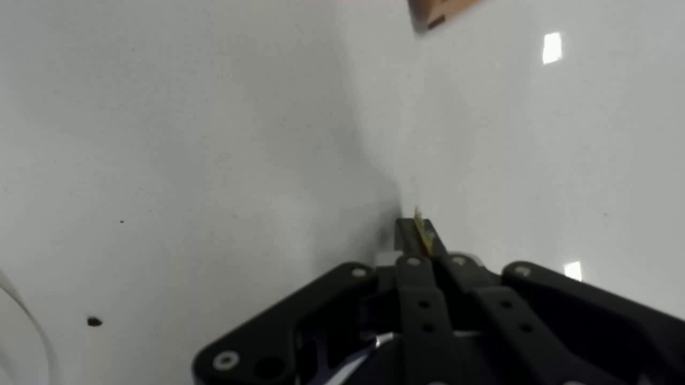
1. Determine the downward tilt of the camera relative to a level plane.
Approx. 72 degrees
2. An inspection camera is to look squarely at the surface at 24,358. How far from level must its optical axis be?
Approx. 88 degrees
